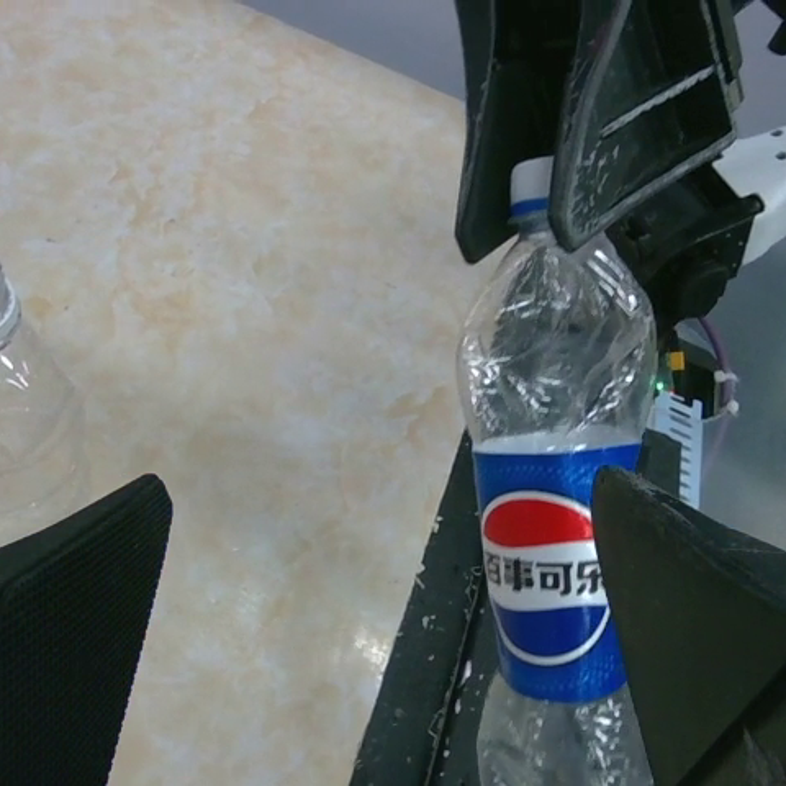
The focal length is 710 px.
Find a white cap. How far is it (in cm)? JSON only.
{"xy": [531, 176], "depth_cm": 22.3}
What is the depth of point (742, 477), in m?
0.507
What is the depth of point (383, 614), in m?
0.384
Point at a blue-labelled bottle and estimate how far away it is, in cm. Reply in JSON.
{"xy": [555, 359], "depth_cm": 21.7}
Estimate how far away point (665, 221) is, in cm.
42.9
